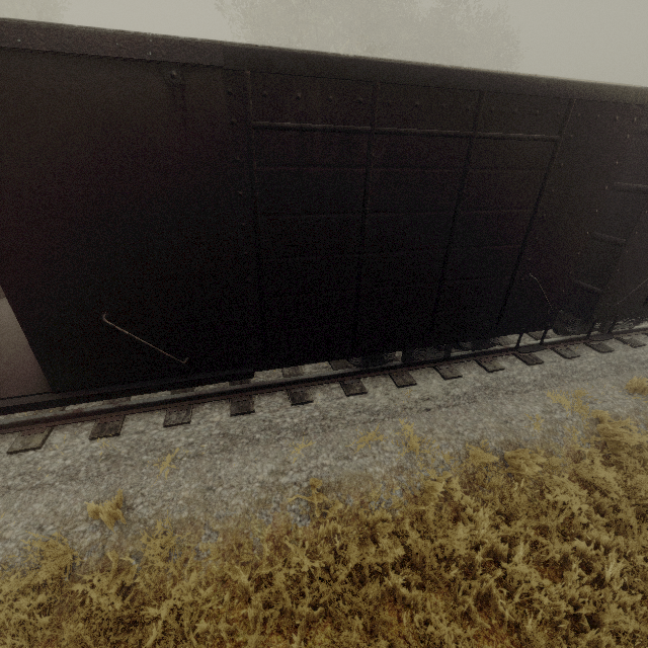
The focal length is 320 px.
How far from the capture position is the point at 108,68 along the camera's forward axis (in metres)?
2.77

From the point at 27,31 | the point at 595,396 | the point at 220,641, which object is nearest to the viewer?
the point at 27,31

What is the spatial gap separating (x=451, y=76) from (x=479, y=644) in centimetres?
620

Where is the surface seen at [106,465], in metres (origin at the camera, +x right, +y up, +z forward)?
(-3.14, -2.05, 4.69)

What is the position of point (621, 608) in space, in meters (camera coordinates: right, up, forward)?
(3.21, -3.07, 3.50)

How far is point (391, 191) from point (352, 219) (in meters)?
0.57

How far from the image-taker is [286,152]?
3469mm

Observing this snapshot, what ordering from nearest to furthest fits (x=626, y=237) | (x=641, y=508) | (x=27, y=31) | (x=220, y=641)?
1. (x=27, y=31)
2. (x=220, y=641)
3. (x=641, y=508)
4. (x=626, y=237)

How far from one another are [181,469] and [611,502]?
6380 millimetres

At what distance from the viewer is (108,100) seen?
9.41 ft

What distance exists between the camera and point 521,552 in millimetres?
4109

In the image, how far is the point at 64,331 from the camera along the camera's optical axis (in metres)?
3.69

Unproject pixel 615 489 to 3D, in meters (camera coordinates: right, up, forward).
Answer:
(4.34, -2.47, 4.84)

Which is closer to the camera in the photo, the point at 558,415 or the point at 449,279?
the point at 449,279

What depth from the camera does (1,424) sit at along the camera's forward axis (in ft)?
16.1

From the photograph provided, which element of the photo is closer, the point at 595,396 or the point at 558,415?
the point at 558,415

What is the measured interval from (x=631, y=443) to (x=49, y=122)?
8674 mm

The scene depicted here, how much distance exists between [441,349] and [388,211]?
2934 millimetres

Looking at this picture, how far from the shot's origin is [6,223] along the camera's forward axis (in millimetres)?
3080

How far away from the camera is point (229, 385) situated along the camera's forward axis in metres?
6.08

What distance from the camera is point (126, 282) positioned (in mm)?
3625

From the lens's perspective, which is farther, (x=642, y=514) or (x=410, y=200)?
(x=642, y=514)

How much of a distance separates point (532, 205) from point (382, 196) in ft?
7.77
